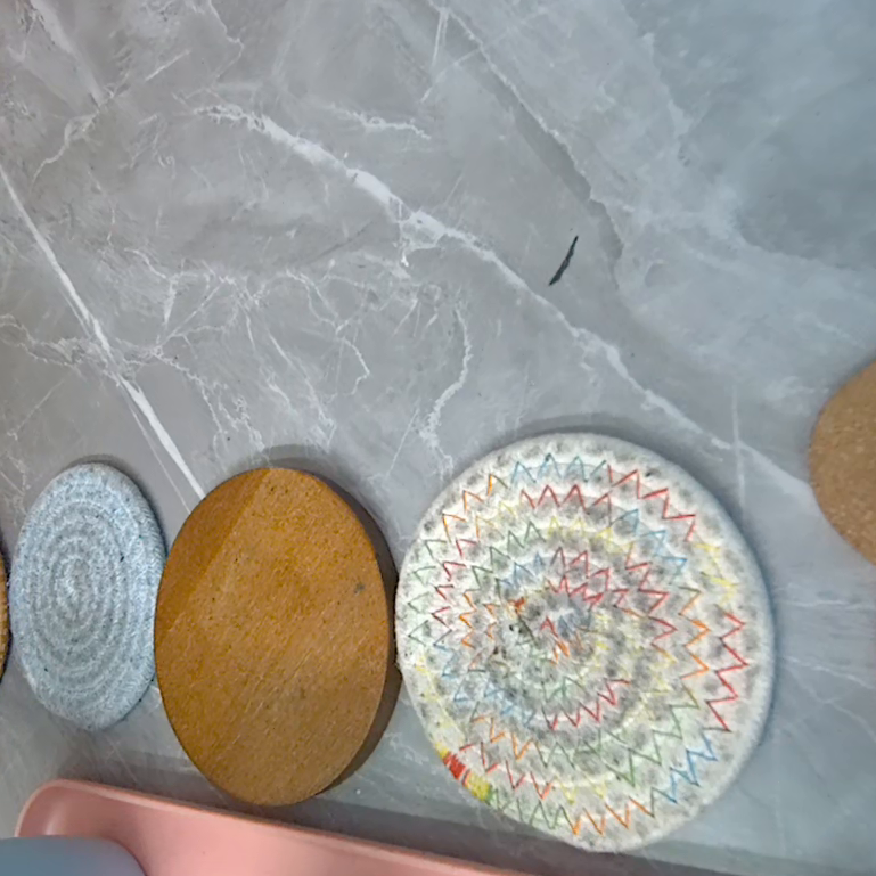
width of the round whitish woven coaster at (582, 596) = 10.5 cm
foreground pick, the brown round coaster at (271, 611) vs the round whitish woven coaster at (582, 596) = the round whitish woven coaster
